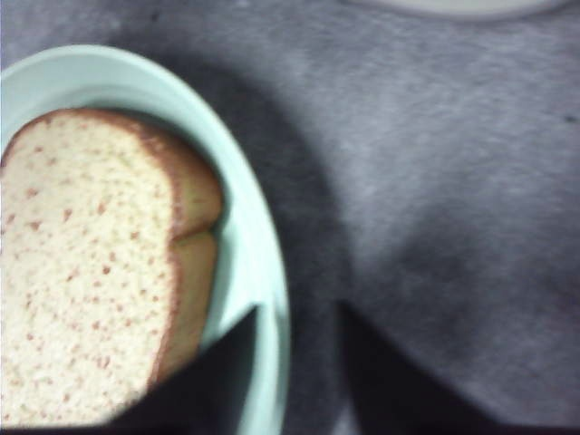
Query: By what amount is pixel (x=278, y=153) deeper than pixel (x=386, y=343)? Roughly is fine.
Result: That's about 0.05 metres.
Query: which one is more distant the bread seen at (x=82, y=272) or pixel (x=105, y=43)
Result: The farther one is pixel (x=105, y=43).
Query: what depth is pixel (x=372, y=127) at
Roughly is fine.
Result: Roughly 0.13 metres from the viewpoint.
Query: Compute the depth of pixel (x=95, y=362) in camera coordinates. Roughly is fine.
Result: That's 0.15 metres.
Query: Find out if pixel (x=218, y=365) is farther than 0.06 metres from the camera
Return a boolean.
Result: True
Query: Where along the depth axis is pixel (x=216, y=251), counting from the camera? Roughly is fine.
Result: Around 0.14 metres.
